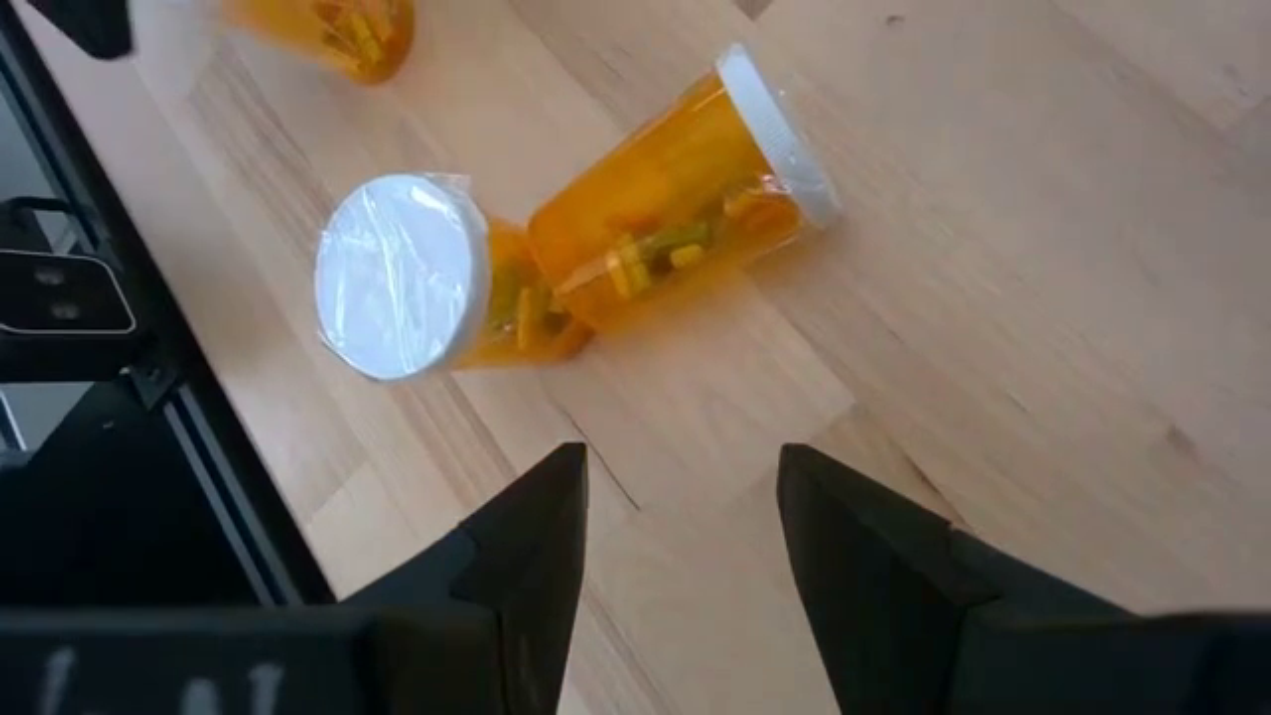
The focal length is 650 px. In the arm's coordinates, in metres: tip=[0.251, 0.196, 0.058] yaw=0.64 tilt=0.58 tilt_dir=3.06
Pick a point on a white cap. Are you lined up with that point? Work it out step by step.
White cap: at (404, 255)
Going straight down, the gripper lands at: (789, 429)
Offset right in the image ≈ -0.065 m
Offset up in the image ≈ 0.041 m
Image right, in the arm's axes = (cos(yaw), sin(yaw)) = (cos(0.64), sin(0.64)) = (0.802, 0.597)
Image up, in the arm's axes = (-sin(yaw), cos(yaw)) = (-0.597, 0.802)
Move = offset right * image right + offset up * image up = -0.065 * (0.802, 0.597) + 0.041 * (-0.597, 0.802) = (-0.077, -0.006) m
Goal = tip + move = (0.251, 0.196) + (-0.077, -0.006) = (0.174, 0.190) m
Length of the move = sqrt((-0.077)^2 + (-0.006)^2) = 0.077 m
Lined up (within 0.02 m)? 0.077 >= 0.02, so no
